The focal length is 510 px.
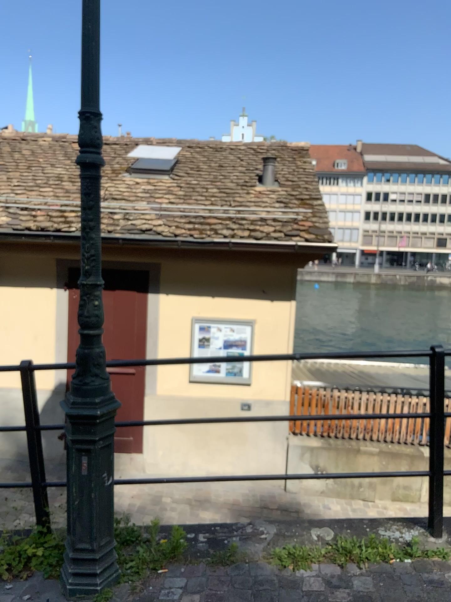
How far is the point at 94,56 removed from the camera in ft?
6.15

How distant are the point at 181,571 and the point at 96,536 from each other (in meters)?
0.45

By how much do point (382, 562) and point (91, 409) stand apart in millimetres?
1531

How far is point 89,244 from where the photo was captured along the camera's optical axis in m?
2.09

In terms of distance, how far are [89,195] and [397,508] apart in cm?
226

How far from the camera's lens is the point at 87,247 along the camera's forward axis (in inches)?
82.3

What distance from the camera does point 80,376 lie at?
2148 mm

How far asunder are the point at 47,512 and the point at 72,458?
0.70m

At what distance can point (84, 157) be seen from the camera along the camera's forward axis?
6.44 ft

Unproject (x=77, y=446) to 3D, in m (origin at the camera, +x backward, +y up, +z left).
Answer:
(-2.16, -0.63, 0.63)

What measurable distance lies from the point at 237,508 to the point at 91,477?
39.1 inches

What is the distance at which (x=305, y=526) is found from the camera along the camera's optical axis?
8.69 ft

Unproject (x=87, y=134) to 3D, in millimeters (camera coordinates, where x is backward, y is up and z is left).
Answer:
(-2027, 658, 557)

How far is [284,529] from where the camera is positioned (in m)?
2.64

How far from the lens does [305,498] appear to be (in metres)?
2.89

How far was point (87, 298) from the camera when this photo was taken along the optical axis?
2109 mm

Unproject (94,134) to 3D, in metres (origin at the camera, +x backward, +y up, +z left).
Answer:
(-1.97, 0.64, 0.51)
